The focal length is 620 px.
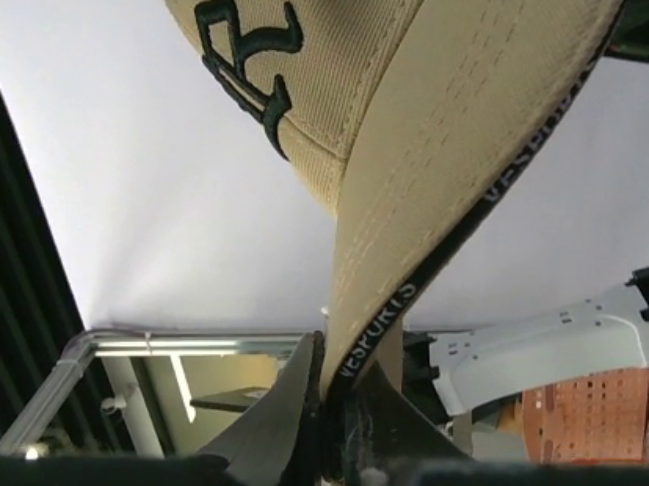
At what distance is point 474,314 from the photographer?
3.053 ft

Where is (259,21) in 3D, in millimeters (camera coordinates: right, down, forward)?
(-16, -56, 156)

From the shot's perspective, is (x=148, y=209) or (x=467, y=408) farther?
(x=148, y=209)

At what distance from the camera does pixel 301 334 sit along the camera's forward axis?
0.982 meters

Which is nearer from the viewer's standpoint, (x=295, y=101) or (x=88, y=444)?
(x=295, y=101)

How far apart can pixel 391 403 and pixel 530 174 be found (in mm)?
766

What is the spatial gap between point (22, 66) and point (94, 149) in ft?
0.459

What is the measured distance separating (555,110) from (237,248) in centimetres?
85.7

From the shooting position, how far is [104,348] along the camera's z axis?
1.021m

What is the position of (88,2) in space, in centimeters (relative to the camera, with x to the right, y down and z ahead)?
(-29.5, -30.1, 77.4)

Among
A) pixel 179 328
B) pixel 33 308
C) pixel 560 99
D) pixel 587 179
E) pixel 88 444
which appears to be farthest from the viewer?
pixel 88 444

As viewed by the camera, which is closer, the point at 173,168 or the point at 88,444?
the point at 173,168

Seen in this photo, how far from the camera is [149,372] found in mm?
3414

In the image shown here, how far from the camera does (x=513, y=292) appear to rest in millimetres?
900

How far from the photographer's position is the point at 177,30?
77.4 cm

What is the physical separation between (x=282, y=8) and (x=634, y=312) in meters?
0.463

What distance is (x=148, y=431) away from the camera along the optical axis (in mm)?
3382

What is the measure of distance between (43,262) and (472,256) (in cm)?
230.3

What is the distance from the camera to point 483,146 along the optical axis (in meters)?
0.090

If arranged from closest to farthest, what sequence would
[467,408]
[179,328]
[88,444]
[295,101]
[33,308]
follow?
[295,101] → [467,408] → [179,328] → [33,308] → [88,444]

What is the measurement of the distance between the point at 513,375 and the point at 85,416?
2919mm

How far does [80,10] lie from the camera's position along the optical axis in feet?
2.559

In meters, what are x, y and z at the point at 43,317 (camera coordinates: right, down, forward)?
(-1.239, 0.328, 2.717)
